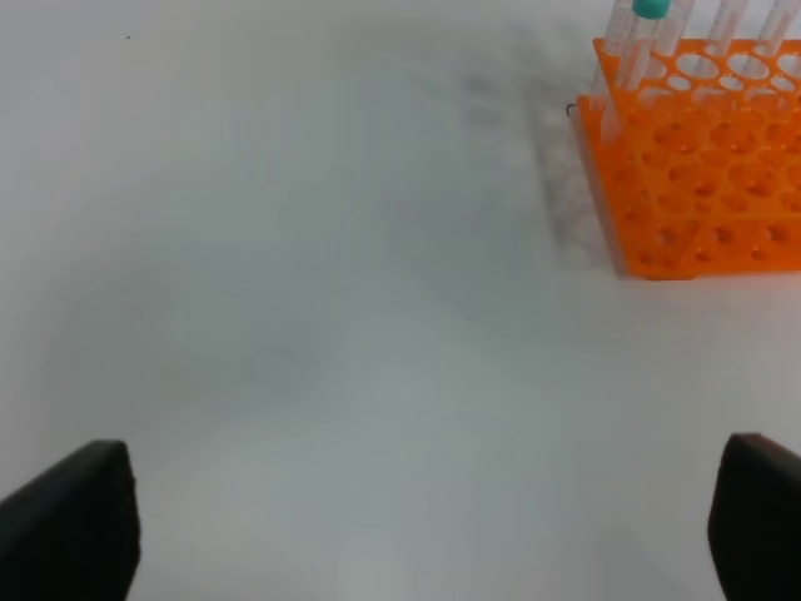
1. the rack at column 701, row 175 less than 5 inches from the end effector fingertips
no
